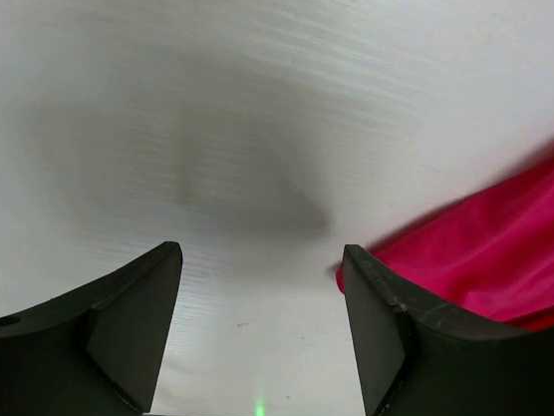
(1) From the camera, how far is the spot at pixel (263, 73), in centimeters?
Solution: about 12 centimeters
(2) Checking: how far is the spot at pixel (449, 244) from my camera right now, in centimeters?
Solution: about 17 centimeters
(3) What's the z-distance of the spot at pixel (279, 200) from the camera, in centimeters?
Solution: about 15 centimeters
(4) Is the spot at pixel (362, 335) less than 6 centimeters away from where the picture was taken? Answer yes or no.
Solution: no
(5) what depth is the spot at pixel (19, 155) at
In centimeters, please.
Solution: about 13 centimeters
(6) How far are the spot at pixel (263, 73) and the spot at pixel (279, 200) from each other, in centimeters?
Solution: about 5 centimeters
